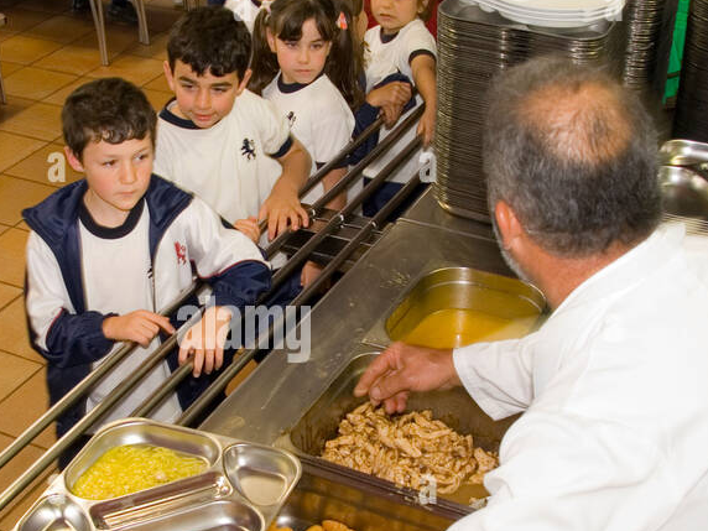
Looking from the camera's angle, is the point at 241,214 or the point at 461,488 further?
the point at 241,214

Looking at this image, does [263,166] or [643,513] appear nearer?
[643,513]

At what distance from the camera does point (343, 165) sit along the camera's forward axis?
3.42 meters

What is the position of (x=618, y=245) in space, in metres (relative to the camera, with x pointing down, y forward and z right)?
(-0.02, 1.59, 0.38)

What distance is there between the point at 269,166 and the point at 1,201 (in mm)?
2749

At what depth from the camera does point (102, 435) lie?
213cm

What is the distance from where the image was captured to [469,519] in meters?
1.42

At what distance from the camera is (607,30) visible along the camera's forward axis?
2.60 m

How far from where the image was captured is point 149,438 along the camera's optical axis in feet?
7.14

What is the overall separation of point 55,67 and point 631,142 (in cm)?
632

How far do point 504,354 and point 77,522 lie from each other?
0.90 m

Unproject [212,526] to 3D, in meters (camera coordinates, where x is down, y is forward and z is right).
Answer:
(0.50, 2.01, -0.27)

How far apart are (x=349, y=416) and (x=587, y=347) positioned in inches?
36.7

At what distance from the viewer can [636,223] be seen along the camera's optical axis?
158cm

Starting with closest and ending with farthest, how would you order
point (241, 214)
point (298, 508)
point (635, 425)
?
point (635, 425)
point (298, 508)
point (241, 214)

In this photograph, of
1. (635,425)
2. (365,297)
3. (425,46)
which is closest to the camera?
(635,425)

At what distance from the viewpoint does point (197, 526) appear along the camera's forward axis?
79.2 inches

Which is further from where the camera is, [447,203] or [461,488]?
[447,203]

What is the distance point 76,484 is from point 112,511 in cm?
10

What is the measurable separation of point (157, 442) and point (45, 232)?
0.74 m

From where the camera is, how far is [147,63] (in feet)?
23.7

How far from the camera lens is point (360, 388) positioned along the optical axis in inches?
92.7

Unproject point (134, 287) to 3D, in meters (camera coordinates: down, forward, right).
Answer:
(0.06, 2.73, -0.57)
